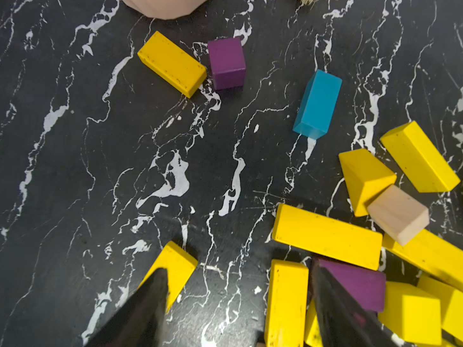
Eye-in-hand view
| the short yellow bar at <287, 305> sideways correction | right: 4 cm |
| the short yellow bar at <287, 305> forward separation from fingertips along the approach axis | 4 cm |
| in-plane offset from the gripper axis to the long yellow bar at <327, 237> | right: 7 cm, down: 5 cm |
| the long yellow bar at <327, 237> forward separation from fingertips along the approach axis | 7 cm |
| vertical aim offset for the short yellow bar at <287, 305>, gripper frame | down: 9 cm |
